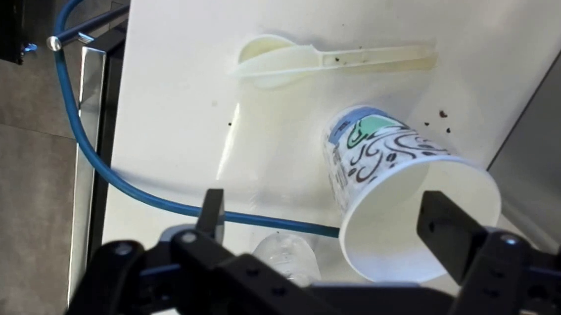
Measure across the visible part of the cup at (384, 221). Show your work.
Physical span ≈ 8.6 cm
Edge pixels: (356, 271), (431, 140)
Span in the image = √((431 − 356)² + (271 − 140)²) = 151 px
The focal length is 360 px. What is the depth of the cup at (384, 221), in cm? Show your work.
Distance from the camera = focal length × physical span / span in the image = 360 × 8.6 / 151 = 20.5 cm
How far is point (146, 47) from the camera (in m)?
0.253
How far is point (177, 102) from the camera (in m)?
0.274
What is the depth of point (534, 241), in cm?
28.1
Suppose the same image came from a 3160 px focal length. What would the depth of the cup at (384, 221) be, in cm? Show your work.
Distance from the camera = focal length × physical span / span in the image = 3160 × 8.6 / 151 = 180.0 cm
